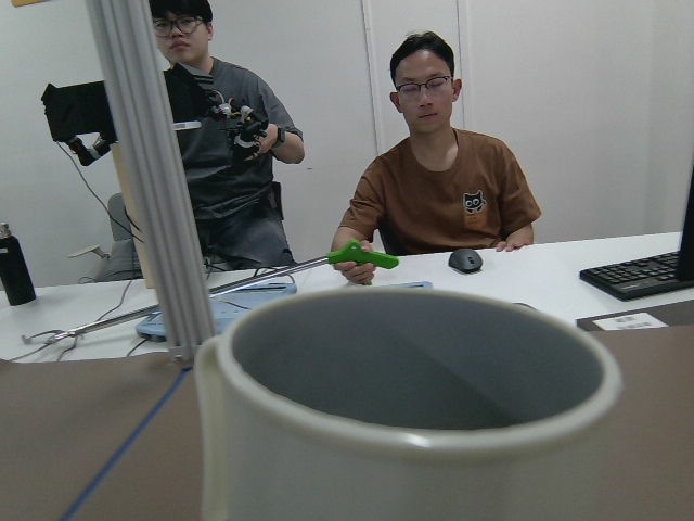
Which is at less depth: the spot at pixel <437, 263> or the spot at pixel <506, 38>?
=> The spot at pixel <437, 263>
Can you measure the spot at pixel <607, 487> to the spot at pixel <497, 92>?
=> 2.23 metres
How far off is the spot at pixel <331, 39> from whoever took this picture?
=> 2.34 metres
